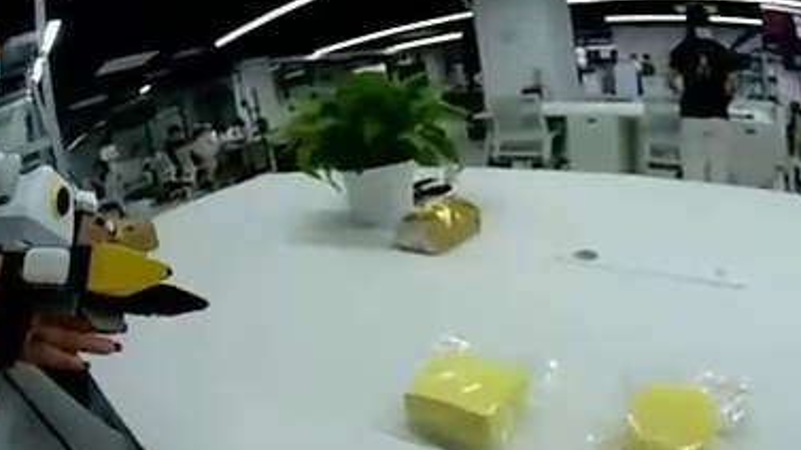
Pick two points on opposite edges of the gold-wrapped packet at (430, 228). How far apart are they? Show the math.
Actual span ≈ 16.1 cm
Edge pixels: (396, 246), (476, 206)
Apparent span = sqrt((476 - 396)^2 + (246 - 206)^2) = 89 px
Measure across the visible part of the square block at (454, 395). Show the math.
Actual span ≈ 9.6 cm
Edge pixels: (413, 379), (518, 421)
Apparent span = sqrt((518 - 413)^2 + (421 - 379)^2) = 113 px
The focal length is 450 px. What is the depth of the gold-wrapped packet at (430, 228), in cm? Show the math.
Distance from the camera = focal length * actual span / apparent span = 450 * 16.1 / 89 = 81.4 cm
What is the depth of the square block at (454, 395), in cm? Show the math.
Distance from the camera = focal length * actual span / apparent span = 450 * 9.6 / 113 = 38.2 cm
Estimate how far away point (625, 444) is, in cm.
31.3
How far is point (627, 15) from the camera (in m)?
4.564
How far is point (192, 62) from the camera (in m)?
4.870
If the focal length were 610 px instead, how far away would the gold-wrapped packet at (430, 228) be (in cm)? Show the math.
Distance from the camera = focal length * actual span / apparent span = 610 * 16.1 / 89 = 110.3 cm
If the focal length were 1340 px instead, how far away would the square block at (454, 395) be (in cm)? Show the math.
Distance from the camera = focal length * actual span / apparent span = 1340 * 9.6 / 113 = 113.8 cm
